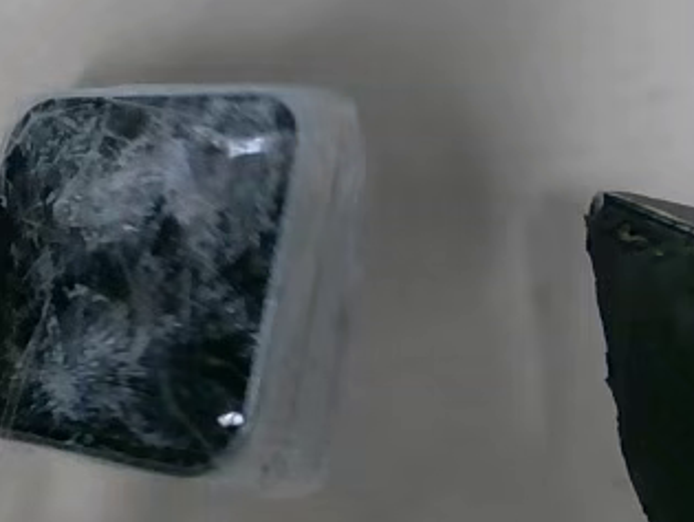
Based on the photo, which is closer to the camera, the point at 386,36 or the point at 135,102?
the point at 135,102

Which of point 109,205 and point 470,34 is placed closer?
point 109,205

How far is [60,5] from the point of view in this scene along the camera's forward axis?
13.4 centimetres

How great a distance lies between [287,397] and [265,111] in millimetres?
29

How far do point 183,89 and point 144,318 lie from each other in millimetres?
25

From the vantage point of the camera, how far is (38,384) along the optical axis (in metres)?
0.088

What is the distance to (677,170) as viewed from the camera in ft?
0.380

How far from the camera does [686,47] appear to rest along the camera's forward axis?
121 millimetres

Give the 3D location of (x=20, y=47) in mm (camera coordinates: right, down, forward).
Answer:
(-52, -34, 132)

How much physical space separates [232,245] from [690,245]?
0.042 metres

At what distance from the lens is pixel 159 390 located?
0.086 meters

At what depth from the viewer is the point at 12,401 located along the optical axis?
8.8 centimetres

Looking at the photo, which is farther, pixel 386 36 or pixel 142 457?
pixel 386 36

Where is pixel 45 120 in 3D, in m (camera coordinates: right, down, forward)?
(-0.034, -0.016, 0.094)

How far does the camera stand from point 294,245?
86 millimetres

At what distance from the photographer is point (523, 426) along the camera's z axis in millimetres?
103

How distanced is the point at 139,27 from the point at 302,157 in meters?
0.059

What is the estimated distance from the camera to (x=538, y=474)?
0.330 feet

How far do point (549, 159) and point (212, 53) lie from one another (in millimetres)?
51

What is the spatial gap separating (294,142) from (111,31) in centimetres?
6.0

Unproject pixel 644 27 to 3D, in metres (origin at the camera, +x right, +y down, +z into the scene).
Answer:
(0.040, -0.032, 0.123)
